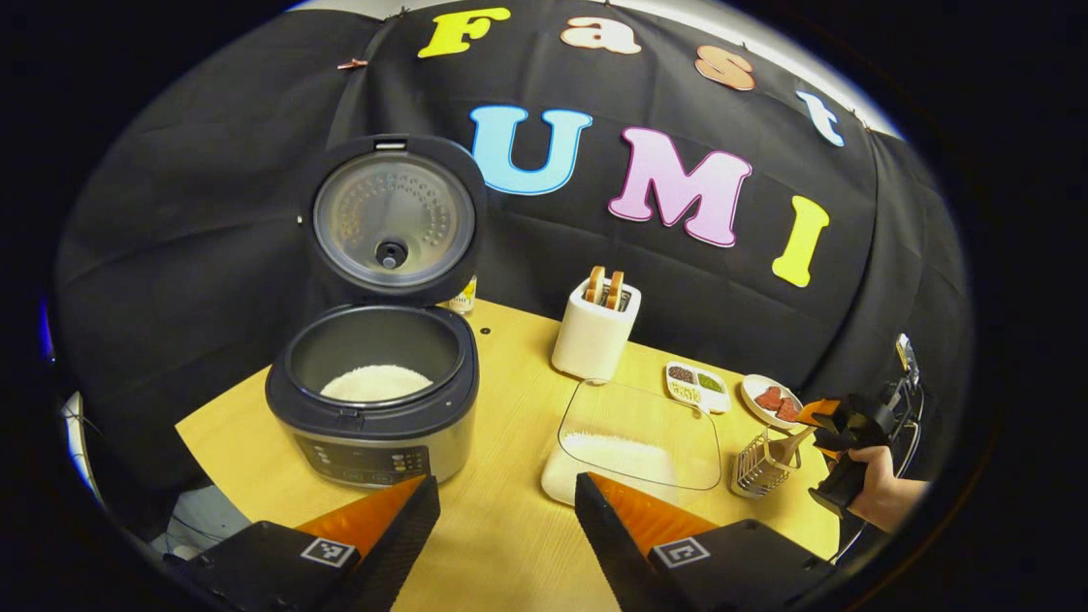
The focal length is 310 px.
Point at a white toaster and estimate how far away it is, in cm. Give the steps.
Pixel: (595, 325)
Endpoints: (563, 316), (628, 340)
Size in pixels = √((628 − 563)² + (340 − 316)²) = 69 px
Real size ≈ 12.3 cm
Depth = focal length × real size ÷ size in pixels = 310 × 12.3 ÷ 69 = 55.3 cm
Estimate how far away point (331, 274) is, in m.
0.36
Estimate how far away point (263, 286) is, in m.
0.71
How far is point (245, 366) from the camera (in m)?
0.70
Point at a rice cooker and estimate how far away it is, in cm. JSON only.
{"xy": [374, 402], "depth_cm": 24.2}
